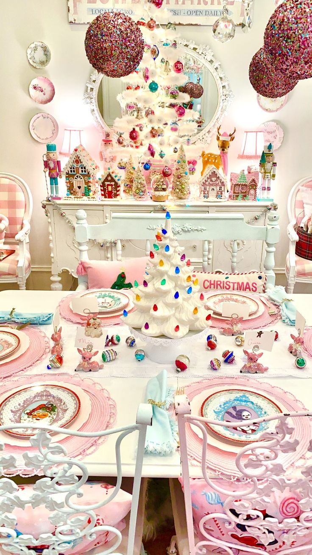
> I'm curious how long the floral painted plate @ (x=239, y=413) is. Report lengths in m.
0.23
> Hey, which is nearer the camera, the floral painted plate @ (x=239, y=413) or the pink round placemat @ (x=81, y=318)?
floral painted plate
> Depth-wise, which is further back, the white cake stand or the blue cloth napkin @ (x=161, y=418)?
white cake stand
